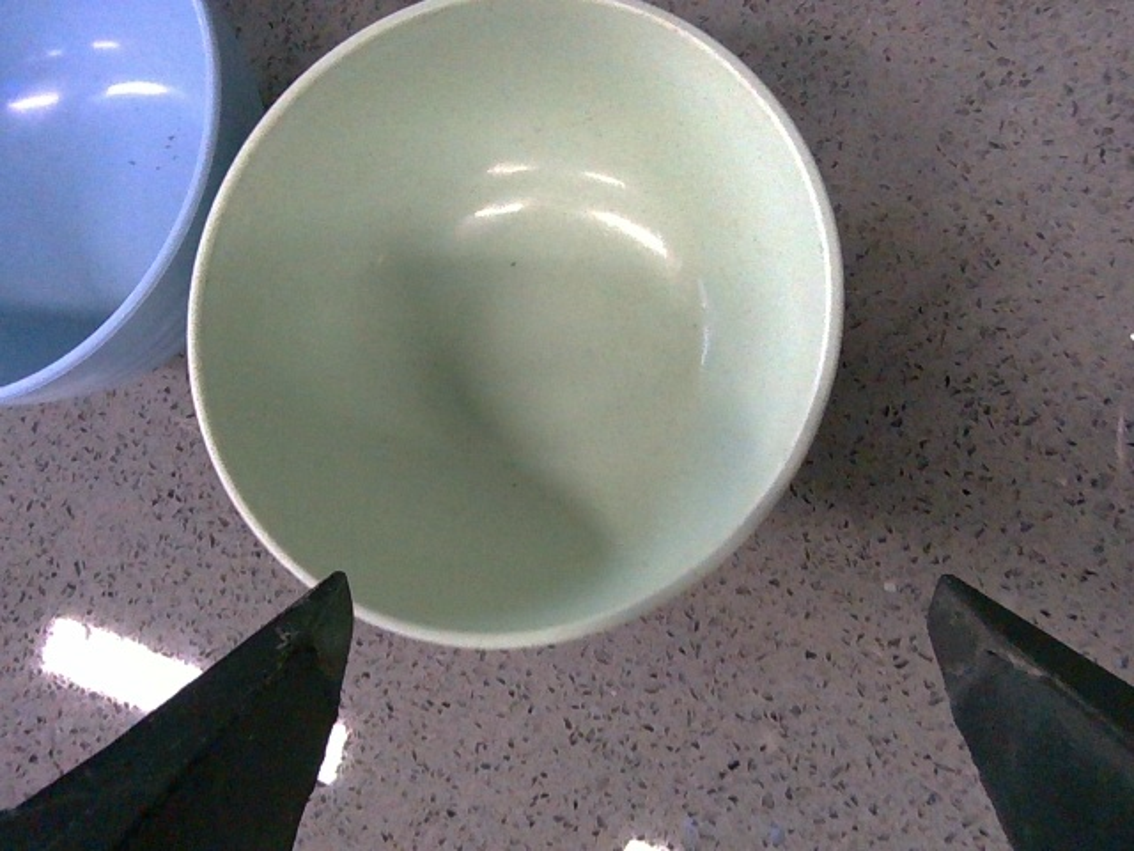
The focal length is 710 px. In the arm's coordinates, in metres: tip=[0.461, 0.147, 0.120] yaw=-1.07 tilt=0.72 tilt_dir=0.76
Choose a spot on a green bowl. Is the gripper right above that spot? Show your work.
Green bowl: pixel (518, 305)
Going straight down, the gripper lands at: (643, 584)
Error right in the image ≈ -0.041 m
Error up in the image ≈ 0.073 m
Image right, in the arm's axes = (cos(yaw), sin(yaw)) = (cos(-1.07), sin(-1.07)) = (0.480, -0.877)
Image up, in the arm's axes = (-sin(yaw), cos(yaw)) = (0.877, 0.480)
Move = error right × image right + error up × image up = -0.041 × (0.480, -0.877) + 0.073 × (0.877, 0.480) = (0.044, 0.071) m
Target = tip + move = (0.461, 0.147) + (0.044, 0.071) = (0.505, 0.218) m
Distance to move = √(0.044² + 0.071²) = 0.084 m
Lined up (within 0.02 m)? 0.084 ≥ 0.02, so no
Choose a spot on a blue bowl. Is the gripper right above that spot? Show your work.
Blue bowl: pixel (132, 105)
Going straight down, the gripper lands at: (643, 584)
Error right in the image ≈ -0.170 m
Error up in the image ≈ 0.145 m
Image right, in the arm's axes = (cos(yaw), sin(yaw)) = (cos(-1.07), sin(-1.07)) = (0.480, -0.877)
Image up, in the arm's axes = (-sin(yaw), cos(yaw)) = (0.877, 0.480)
Move = error right × image right + error up × image up = -0.170 × (0.480, -0.877) + 0.145 × (0.877, 0.480) = (0.046, 0.219) m
Target = tip + move = (0.461, 0.147) + (0.046, 0.219) = (0.507, 0.366) m
Distance to move = √(0.046² + 0.219²) = 0.224 m
Lined up (within 0.02 m)? 0.224 ≥ 0.02, so no
